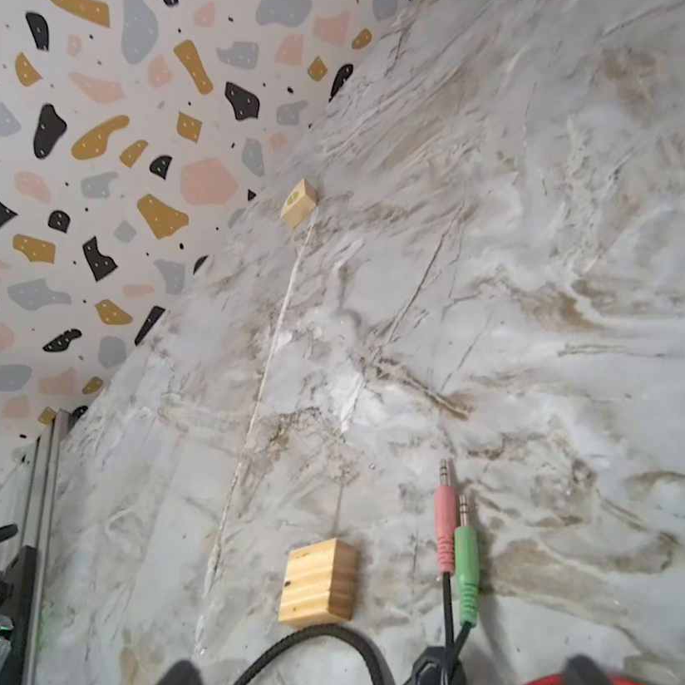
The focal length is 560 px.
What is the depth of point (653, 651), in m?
0.16
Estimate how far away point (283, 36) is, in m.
0.62
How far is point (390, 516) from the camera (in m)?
0.25
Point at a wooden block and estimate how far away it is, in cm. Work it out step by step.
Location: (319, 579)
Opposite edges: (285, 579), (355, 588)
Apparent span = √((355 - 285)² + (588 - 579)²) = 71 px
Real span ≈ 3.2 cm
Distance from the camera = focal length × real span / apparent span = 560 × 3.2 / 71 = 25.2 cm
